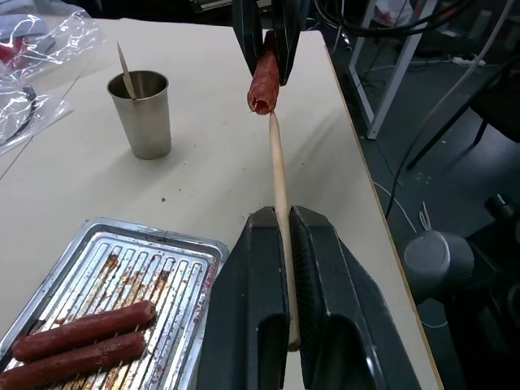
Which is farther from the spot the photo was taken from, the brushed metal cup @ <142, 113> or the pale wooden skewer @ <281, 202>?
brushed metal cup
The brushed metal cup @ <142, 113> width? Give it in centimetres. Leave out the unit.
5.3
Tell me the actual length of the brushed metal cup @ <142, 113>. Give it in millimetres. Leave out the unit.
99
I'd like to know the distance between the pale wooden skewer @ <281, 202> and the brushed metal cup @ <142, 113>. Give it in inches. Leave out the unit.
11.3
